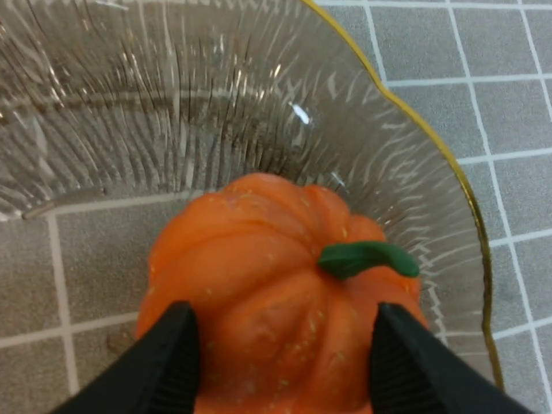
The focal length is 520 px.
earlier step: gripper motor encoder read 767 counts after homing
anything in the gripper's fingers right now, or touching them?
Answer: The dark fingers are on either side of an orange pumpkin and appear to be gripping it.
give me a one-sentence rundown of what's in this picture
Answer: A toy-like orange pumpkin with a green stem sits between two dark gripper fingers, over a clear ribbed glass dish with a gold rim on a grey tiled surface.
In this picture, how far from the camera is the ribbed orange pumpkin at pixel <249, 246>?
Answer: 117 millimetres
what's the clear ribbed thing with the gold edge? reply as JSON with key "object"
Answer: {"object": "glass dish"}
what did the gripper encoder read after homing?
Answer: It read 767 counts.
